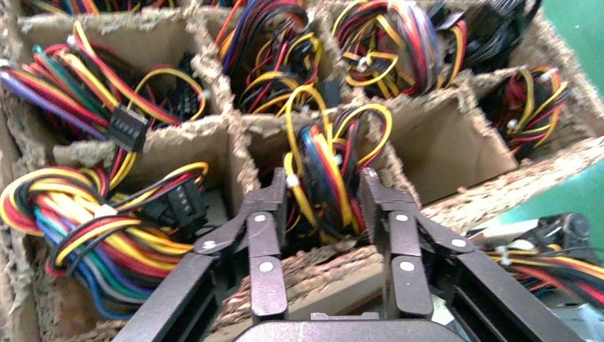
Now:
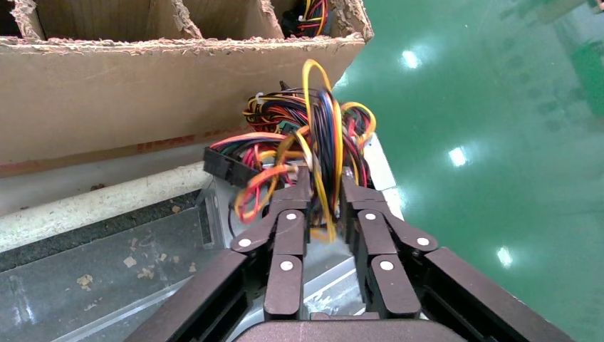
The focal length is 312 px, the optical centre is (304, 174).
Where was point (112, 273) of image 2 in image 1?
out of view
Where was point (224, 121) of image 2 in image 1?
hidden
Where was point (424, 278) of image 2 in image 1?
on the gripper
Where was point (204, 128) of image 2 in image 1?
hidden
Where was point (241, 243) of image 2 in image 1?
on the gripper
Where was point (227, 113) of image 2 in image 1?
hidden
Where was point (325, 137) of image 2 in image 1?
moved
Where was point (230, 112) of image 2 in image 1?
hidden
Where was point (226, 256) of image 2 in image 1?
on the gripper
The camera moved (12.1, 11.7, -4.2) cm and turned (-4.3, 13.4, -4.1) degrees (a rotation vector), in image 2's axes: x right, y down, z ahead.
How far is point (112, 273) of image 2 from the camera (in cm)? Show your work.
Match in image 1: out of view, so can't triangulate
Depth by eye ≈ 32.9 cm
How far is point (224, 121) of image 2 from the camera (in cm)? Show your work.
Match in image 1: hidden, so can't triangulate
Depth by eye ≈ 35.4 cm
